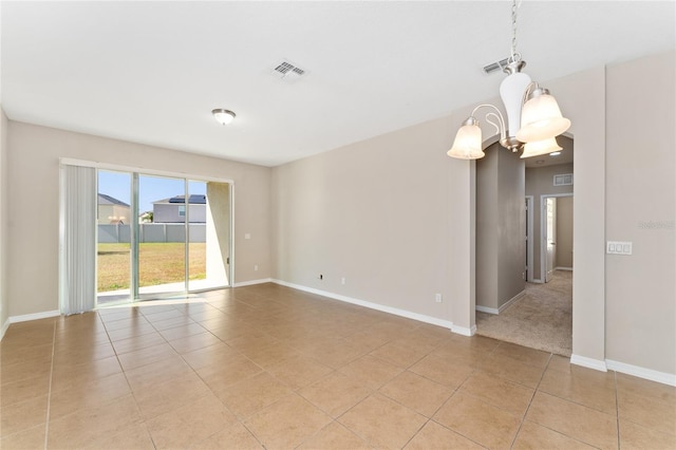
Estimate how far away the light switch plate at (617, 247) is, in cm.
266.0
